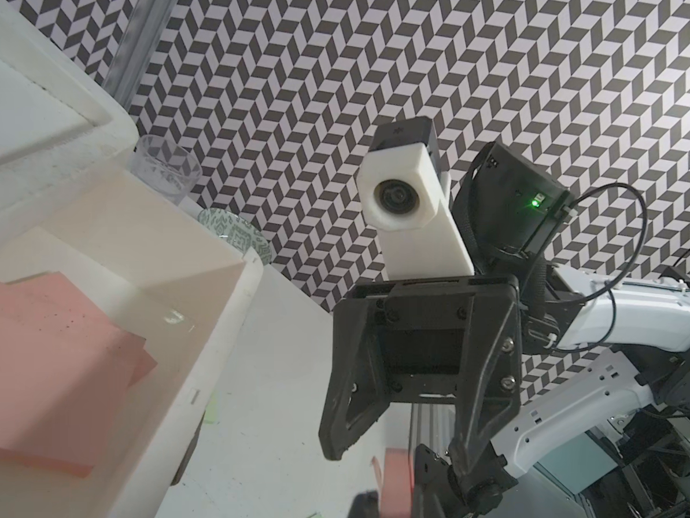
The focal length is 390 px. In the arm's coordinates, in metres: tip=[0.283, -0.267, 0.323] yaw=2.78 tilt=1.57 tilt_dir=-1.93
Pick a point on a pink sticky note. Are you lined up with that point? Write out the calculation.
Pink sticky note: pixel (10, 382)
Going straight down, the gripper lands at: (384, 503)
Gap right in the image ≈ -0.117 m
Gap up in the image ≈ 0.077 m
Image right, in the arm's axes = (cos(yaw), sin(yaw)) = (cos(2.78), sin(2.78)) = (-0.935, 0.354)
Image up, in the arm's axes = (-sin(yaw), cos(yaw)) = (-0.354, -0.935)
Move = gap right * image right + gap up * image up = -0.117 * (-0.935, 0.354) + 0.077 * (-0.354, -0.935) = (0.082, -0.113) m
New position = tip + move = (0.283, -0.267) + (0.082, -0.113) = (0.365, -0.380) m
Length of the move = sqrt(0.082^2 + (-0.113)^2) = 0.140 m
Lined up (within 0.02 m)? 0.140 >= 0.02, so no
